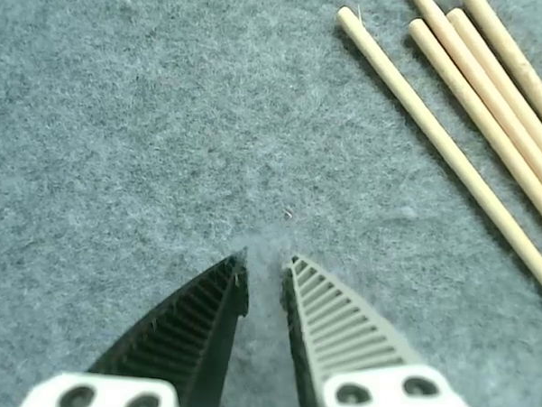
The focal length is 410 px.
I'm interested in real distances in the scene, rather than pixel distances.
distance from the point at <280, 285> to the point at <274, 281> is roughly 0.3cm
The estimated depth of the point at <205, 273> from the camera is 12.3cm.
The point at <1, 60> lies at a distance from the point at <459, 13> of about 17.6cm.
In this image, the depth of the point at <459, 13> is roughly 14.6cm.
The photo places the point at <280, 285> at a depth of 15.0cm.
